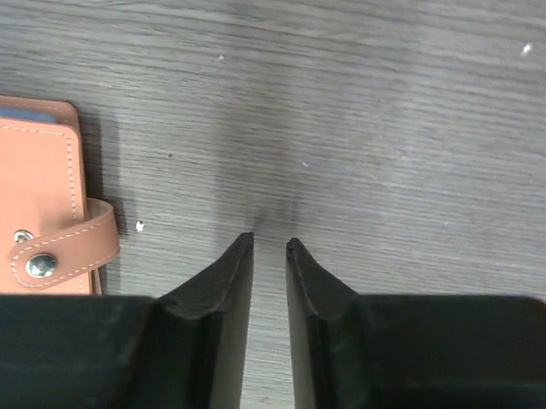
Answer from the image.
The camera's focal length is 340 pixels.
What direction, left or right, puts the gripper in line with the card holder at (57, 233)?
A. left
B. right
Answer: A. left
